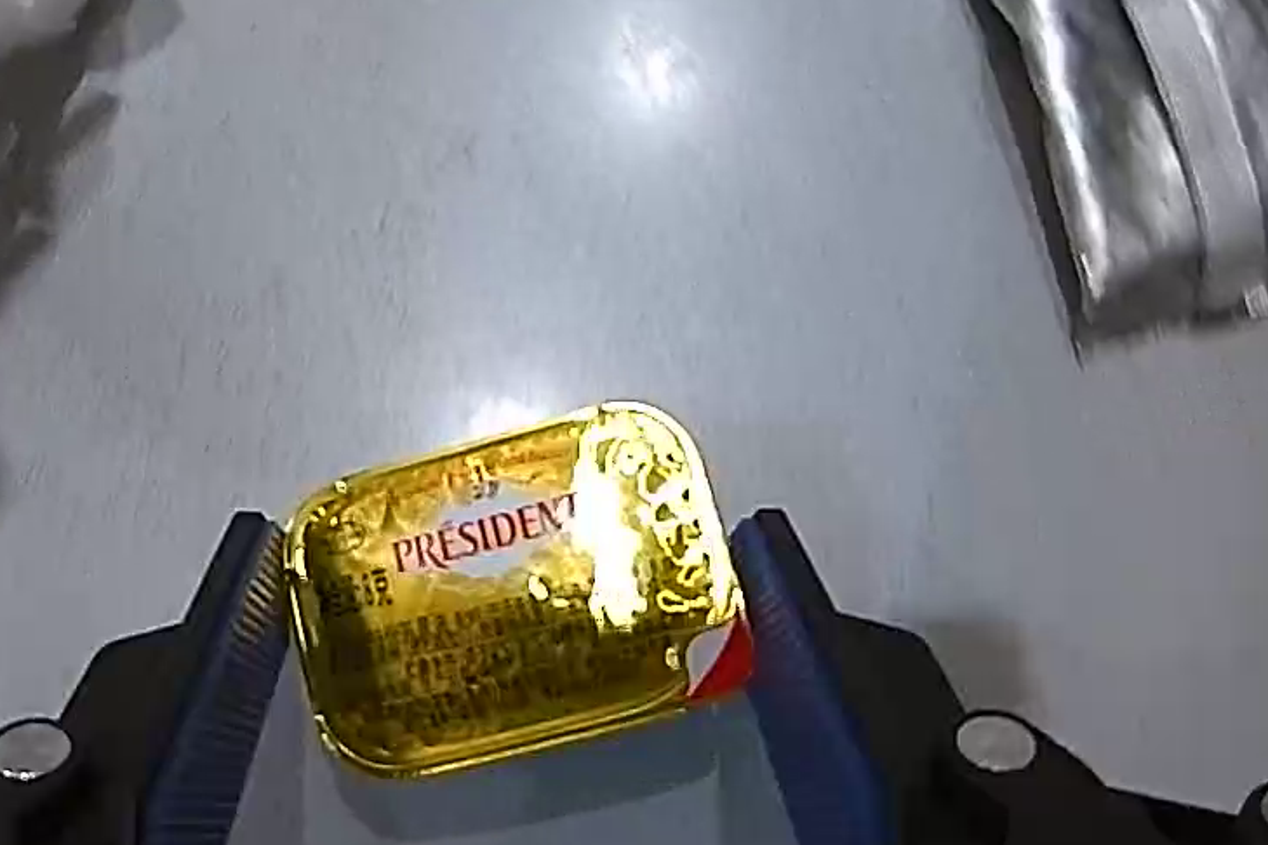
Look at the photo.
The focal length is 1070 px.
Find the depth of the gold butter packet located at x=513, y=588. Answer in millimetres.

111 millimetres.

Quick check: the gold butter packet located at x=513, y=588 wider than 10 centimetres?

No.

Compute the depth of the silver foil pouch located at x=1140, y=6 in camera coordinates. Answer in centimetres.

13 centimetres.

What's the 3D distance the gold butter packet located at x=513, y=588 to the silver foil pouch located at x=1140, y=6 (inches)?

5 inches.

